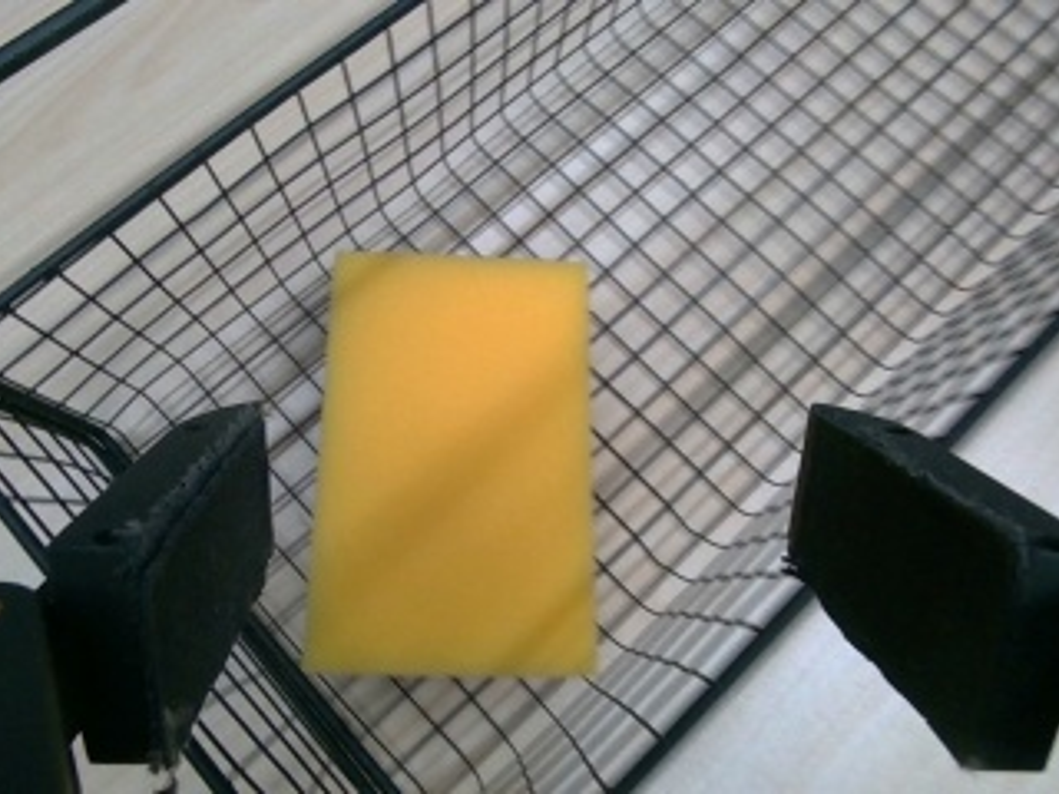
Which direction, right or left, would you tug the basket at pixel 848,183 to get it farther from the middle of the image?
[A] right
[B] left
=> A
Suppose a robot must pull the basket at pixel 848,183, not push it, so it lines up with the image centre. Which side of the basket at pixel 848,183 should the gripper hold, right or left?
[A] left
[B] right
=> A
